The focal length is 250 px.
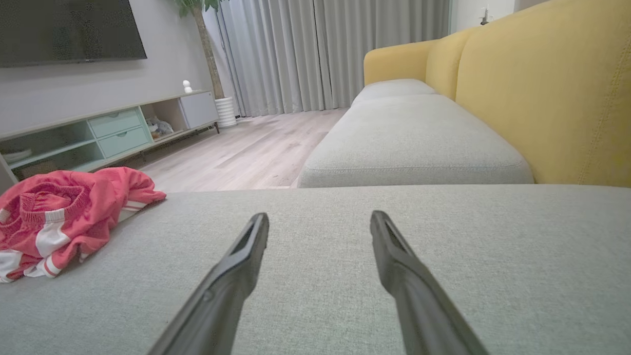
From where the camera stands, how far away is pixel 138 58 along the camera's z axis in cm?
244.2

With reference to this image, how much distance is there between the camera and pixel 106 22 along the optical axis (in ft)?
7.052

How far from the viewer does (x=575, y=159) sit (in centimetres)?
47.8

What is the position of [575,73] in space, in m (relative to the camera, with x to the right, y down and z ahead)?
(0.498, -0.201, 0.475)

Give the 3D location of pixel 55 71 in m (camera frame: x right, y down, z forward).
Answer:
(-1.940, -0.799, 1.862)

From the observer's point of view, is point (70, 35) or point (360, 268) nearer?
point (360, 268)

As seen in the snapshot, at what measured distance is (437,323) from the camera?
0.059 m

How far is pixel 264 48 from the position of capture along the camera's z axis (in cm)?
370.8

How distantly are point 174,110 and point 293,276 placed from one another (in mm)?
2892

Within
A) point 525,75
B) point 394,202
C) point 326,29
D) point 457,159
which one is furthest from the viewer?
point 326,29

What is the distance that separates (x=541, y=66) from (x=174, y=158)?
251.4 centimetres

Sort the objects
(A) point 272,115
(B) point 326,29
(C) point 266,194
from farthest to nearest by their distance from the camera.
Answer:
1. (A) point 272,115
2. (B) point 326,29
3. (C) point 266,194

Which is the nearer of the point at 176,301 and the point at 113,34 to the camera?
the point at 176,301

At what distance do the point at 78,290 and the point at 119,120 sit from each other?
7.247ft

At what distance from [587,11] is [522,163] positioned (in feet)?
1.002

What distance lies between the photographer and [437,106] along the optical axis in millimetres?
1078

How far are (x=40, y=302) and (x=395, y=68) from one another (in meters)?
2.971

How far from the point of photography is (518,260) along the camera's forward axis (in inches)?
9.04

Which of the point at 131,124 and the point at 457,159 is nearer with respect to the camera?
the point at 457,159

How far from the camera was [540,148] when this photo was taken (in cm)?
57.2

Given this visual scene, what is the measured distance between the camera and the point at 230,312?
0.220 ft

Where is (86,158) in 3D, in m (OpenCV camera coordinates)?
(-1.751, -0.148, 1.903)

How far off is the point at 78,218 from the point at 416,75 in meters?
2.824
